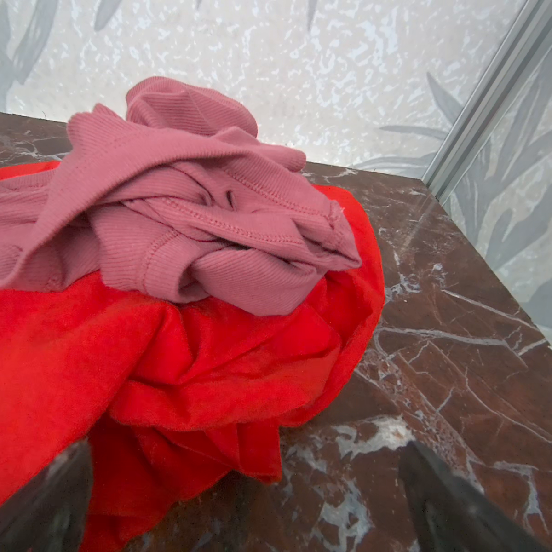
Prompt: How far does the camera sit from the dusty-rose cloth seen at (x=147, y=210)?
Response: ~13.2cm

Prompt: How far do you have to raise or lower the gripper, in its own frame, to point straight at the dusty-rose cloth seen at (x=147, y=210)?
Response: up by 5.2cm

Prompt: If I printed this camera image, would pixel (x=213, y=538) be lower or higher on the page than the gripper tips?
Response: lower

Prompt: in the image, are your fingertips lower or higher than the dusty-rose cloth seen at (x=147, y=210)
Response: lower

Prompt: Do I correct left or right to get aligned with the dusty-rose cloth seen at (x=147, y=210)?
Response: left

